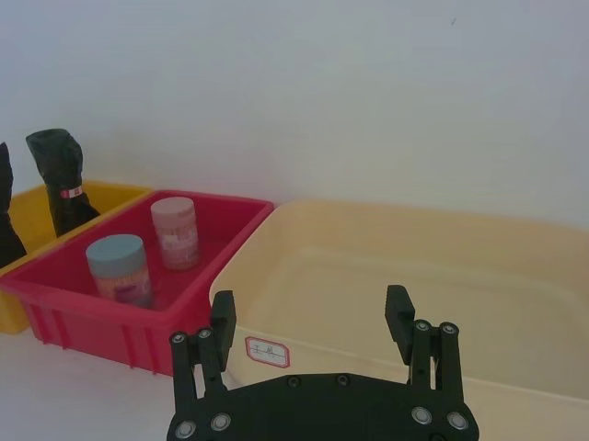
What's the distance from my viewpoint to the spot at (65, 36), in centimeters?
About 46.1 centimeters.
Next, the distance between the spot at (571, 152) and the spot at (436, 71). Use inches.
About 6.1 inches.
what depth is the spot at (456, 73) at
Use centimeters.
About 35.4 centimeters.
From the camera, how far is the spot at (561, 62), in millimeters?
About 323 millimeters.
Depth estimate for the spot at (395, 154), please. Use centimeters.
About 41.0 centimeters.
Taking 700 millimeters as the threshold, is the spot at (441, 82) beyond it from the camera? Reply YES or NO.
NO.
